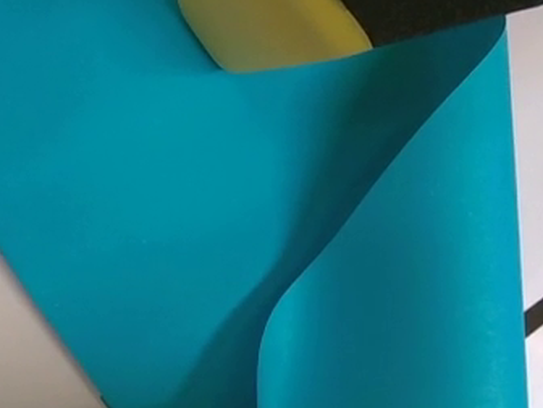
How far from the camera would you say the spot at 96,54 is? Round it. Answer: Maybe 0.10 m.
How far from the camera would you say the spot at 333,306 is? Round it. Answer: Maybe 0.10 m.
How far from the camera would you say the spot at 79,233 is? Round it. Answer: Maybe 0.10 m.
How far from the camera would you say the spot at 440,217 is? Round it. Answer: Maybe 0.11 m.
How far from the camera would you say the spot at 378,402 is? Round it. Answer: Maybe 0.10 m.
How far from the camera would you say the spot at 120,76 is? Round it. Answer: Maybe 0.11 m.
